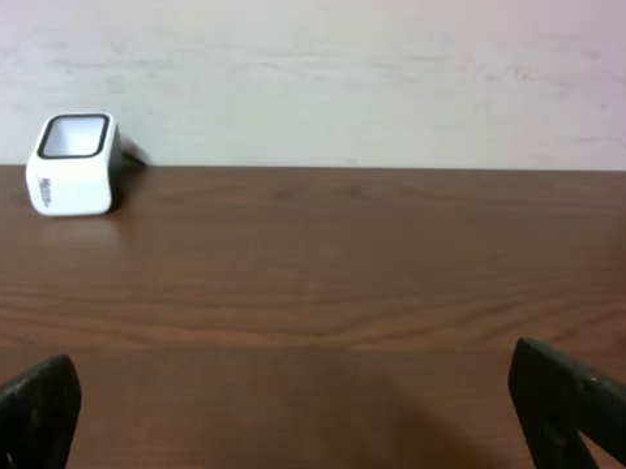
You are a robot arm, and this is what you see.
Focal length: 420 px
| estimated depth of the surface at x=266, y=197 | 52.6 cm |
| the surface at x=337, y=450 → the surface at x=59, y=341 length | 22.0 cm |
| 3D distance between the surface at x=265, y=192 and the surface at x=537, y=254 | 31.2 cm |
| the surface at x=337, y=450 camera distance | 25.3 cm |
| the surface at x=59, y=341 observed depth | 30.9 cm |
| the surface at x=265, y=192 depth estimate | 53.7 cm |
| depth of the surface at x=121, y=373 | 28.9 cm |
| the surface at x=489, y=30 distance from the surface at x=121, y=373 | 55.4 cm |
